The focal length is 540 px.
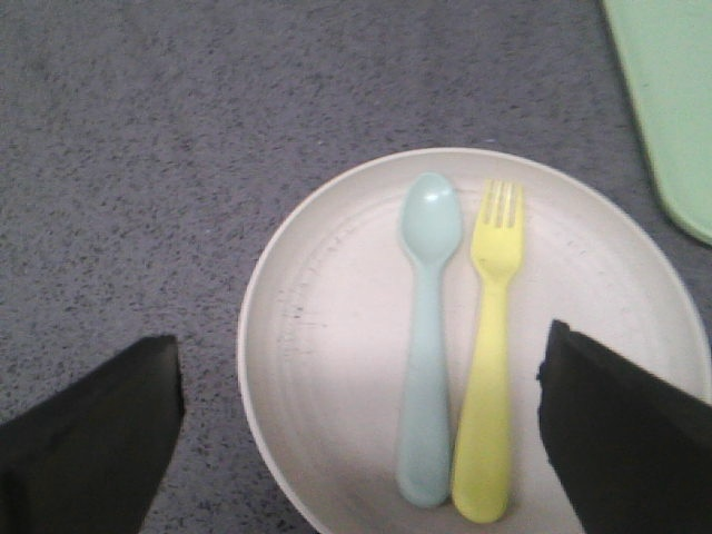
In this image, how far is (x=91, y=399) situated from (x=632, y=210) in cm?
29.0

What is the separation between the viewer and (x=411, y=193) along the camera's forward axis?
294 millimetres

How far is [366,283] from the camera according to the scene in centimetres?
28.2

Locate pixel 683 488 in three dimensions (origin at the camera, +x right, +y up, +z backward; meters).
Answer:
(0.042, -0.032, -0.071)

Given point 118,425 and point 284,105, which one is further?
point 284,105

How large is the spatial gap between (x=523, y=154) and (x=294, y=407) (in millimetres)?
192

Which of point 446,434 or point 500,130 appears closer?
point 446,434

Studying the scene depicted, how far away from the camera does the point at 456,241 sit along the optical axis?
0.923 ft

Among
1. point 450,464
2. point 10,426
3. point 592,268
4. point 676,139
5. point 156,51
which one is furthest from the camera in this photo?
point 156,51

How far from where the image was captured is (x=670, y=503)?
0.073m

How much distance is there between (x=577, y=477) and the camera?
3.70 inches

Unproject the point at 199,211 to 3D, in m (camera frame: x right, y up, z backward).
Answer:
(-0.089, 0.017, -0.310)

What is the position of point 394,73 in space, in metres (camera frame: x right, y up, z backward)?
(0.024, 0.109, -0.354)

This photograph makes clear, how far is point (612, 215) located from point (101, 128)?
0.301m

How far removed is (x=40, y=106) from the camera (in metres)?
0.358

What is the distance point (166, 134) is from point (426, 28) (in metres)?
0.186

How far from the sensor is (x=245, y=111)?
346 millimetres

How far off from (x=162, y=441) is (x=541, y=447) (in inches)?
7.63

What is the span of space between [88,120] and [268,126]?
0.116m

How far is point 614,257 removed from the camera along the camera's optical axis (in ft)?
0.883

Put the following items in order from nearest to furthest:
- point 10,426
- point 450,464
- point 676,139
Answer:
point 10,426
point 450,464
point 676,139

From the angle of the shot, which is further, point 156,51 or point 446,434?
point 156,51

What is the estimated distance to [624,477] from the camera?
3.23 inches
